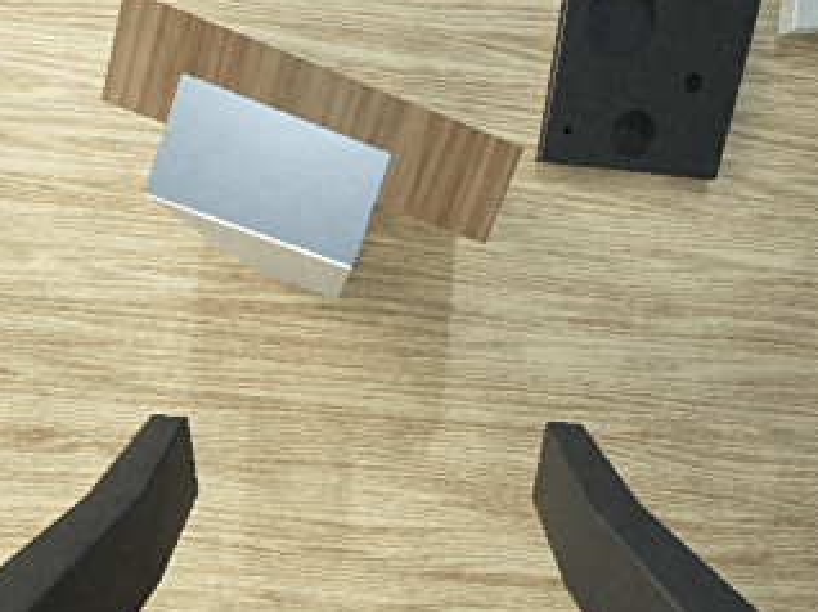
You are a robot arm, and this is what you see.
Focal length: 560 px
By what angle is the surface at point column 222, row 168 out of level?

about 13 degrees

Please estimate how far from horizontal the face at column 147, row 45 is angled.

about 0 degrees

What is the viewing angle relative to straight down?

about 11 degrees

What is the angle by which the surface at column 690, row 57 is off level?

about 0 degrees

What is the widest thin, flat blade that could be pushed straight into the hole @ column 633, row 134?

about 2 centimetres

